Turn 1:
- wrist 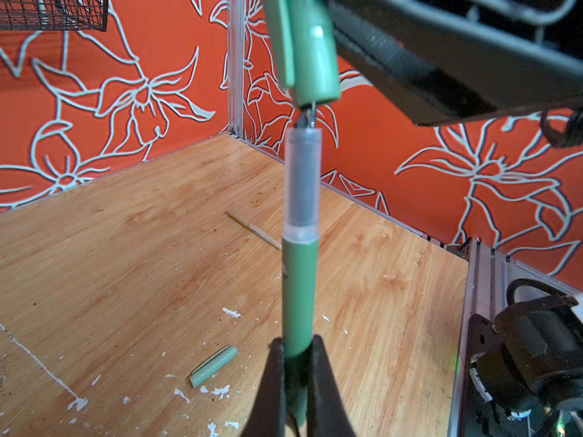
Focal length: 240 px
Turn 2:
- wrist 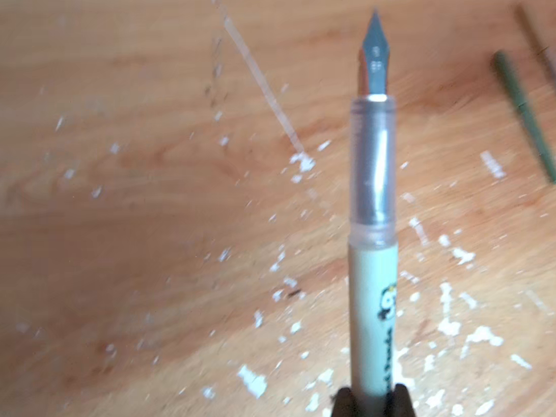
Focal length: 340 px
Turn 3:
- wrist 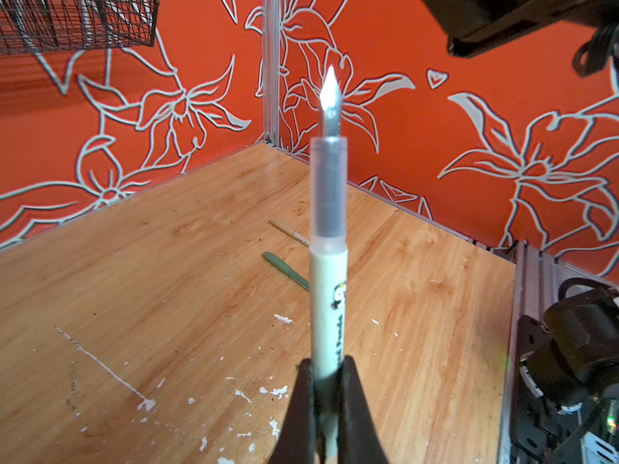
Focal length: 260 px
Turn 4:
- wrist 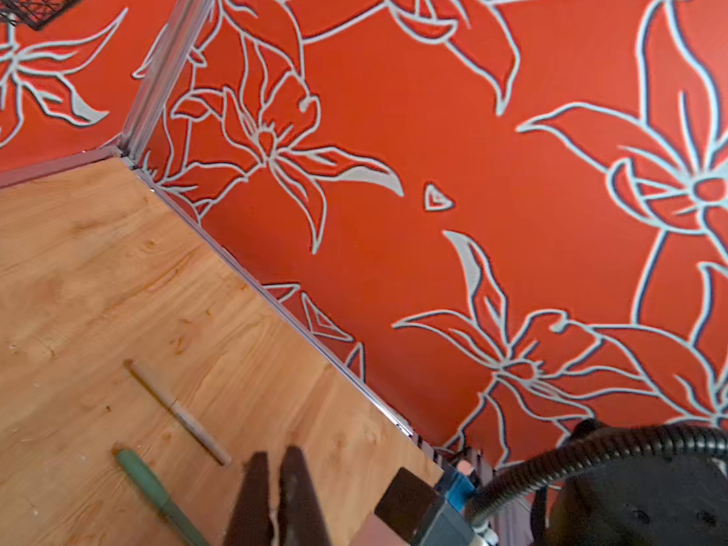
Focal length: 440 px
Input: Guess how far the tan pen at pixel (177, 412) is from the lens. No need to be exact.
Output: Roughly 44 cm.
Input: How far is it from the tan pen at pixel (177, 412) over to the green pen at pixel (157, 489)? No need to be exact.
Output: Straight line: 7 cm.
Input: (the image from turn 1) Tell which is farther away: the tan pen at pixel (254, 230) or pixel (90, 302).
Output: My answer is the tan pen at pixel (254, 230).
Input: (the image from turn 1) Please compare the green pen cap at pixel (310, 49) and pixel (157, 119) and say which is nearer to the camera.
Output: The green pen cap at pixel (310, 49) is closest.
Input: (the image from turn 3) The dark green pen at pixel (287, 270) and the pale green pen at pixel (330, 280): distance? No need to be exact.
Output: Best guess: 37 cm.
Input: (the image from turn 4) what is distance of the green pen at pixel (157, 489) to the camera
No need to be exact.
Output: The green pen at pixel (157, 489) sits about 39 cm away.
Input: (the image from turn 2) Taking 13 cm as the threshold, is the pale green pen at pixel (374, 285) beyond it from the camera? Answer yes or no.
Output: No.
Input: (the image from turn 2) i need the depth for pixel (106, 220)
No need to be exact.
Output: 24 cm or so.
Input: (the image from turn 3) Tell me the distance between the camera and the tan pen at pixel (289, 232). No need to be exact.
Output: Depth: 51 cm.
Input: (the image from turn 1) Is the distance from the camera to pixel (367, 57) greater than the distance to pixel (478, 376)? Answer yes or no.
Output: No.
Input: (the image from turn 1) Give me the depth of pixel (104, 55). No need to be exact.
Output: It's 46 cm away.
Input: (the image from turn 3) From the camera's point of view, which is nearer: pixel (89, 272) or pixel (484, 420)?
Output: It's pixel (484, 420).
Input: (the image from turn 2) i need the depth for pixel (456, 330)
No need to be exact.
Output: Depth: 23 cm.
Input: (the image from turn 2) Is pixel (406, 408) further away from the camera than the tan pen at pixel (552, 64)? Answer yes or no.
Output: No.
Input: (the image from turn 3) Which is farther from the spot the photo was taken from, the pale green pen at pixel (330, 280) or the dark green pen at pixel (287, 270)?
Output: The dark green pen.
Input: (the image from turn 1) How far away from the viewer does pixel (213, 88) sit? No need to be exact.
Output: Roughly 69 cm.
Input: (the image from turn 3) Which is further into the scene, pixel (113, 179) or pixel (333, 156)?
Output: The farther one is pixel (113, 179).
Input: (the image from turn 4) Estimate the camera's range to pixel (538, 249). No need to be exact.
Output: About 64 cm.
